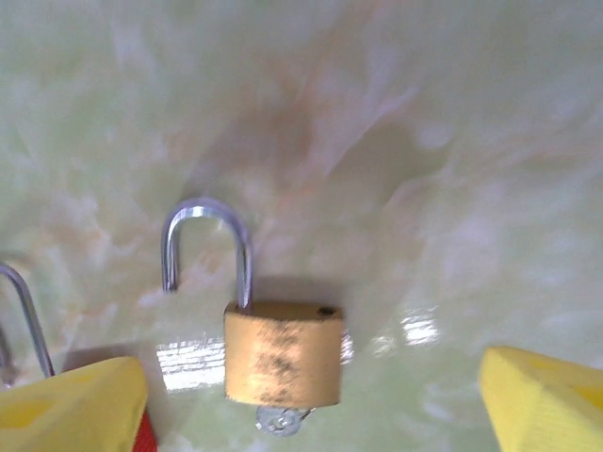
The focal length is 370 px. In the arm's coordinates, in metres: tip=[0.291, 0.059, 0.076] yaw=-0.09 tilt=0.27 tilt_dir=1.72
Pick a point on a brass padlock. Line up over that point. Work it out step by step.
Brass padlock: pixel (283, 353)
Going straight down, the gripper lands at: (319, 288)
Error right in the picture ≈ -0.013 m
Error up in the picture ≈ -0.019 m
Picture right, in the arm's axes = (cos(yaw), sin(yaw)) = (cos(-0.09), sin(-0.09)) = (0.996, -0.090)
Picture up, in the arm's axes = (-sin(yaw), cos(yaw)) = (0.090, 0.996)
Move = error right · picture right + error up · picture up = -0.013 · (0.996, -0.090) + (-0.019) · (0.090, 0.996) = (-0.015, -0.018) m
Goal = tip + move = (0.291, 0.059) + (-0.015, -0.018) = (0.276, 0.041) m
Distance to move = √((-0.015)² + (-0.018)²) = 0.023 m
Already lined up (within 0.02 m)? 0.023 ≥ 0.02, so no
